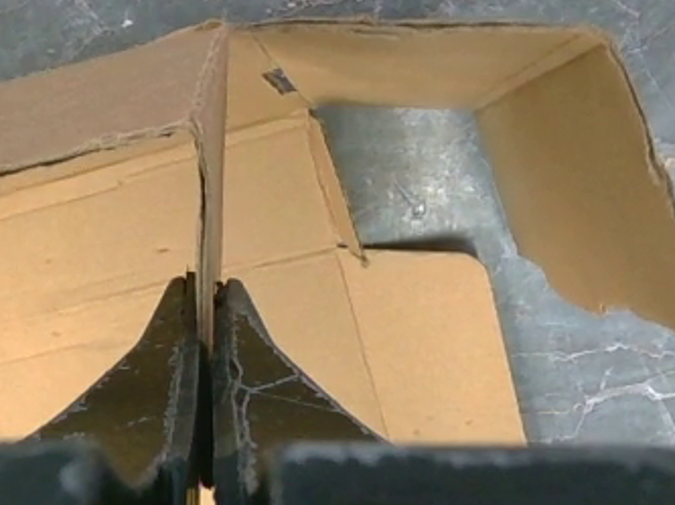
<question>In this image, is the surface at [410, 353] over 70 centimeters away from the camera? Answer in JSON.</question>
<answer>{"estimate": false}</answer>
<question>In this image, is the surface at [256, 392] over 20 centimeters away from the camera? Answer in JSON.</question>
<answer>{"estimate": false}</answer>
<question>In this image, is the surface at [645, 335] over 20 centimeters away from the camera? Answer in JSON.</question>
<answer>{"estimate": true}</answer>
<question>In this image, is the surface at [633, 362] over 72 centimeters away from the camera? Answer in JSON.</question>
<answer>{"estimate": false}</answer>
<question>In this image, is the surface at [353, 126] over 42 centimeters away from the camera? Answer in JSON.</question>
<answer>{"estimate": false}</answer>
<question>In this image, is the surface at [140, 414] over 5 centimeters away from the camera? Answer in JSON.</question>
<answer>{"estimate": true}</answer>
